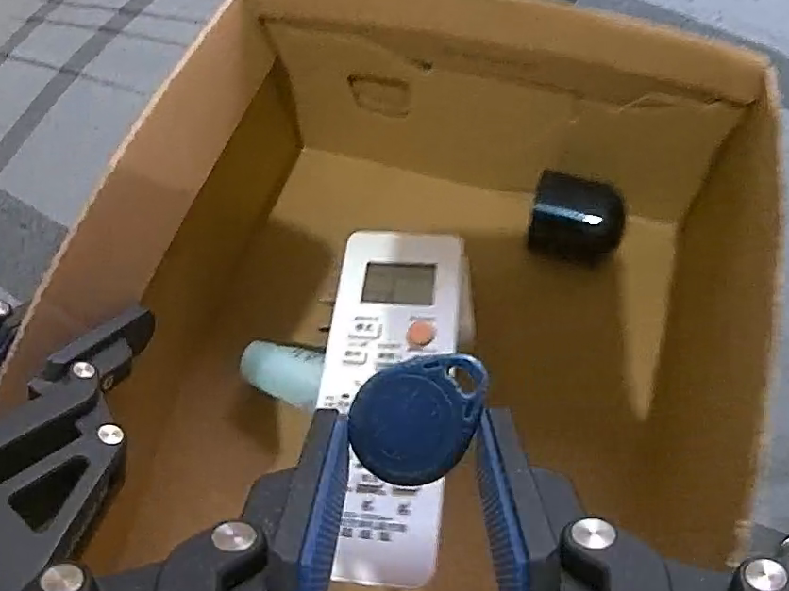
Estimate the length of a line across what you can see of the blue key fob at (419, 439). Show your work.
Real span ≈ 2.9 cm
Edges: (416, 358), (422, 485)
Span in the image = √((422 - 416)² + (485 - 358)²) = 127 px
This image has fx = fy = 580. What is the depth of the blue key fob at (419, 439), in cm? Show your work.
Distance = focal length · real span / span in the image = 580 · 2.9 / 127 = 13.2 cm
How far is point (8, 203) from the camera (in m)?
0.322
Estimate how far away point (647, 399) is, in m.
0.233
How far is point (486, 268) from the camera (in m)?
0.269
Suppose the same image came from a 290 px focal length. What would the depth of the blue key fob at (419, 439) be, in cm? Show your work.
Distance = focal length · real span / span in the image = 290 · 2.9 / 127 = 6.6 cm
